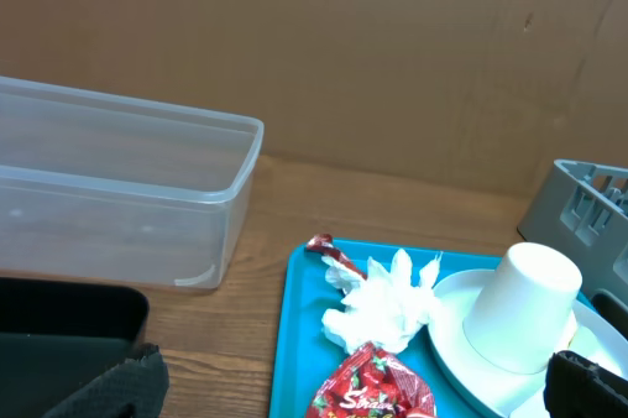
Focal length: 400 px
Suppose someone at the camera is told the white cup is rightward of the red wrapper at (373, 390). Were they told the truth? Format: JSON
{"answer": "yes"}
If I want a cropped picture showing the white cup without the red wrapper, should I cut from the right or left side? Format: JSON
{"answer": "left"}
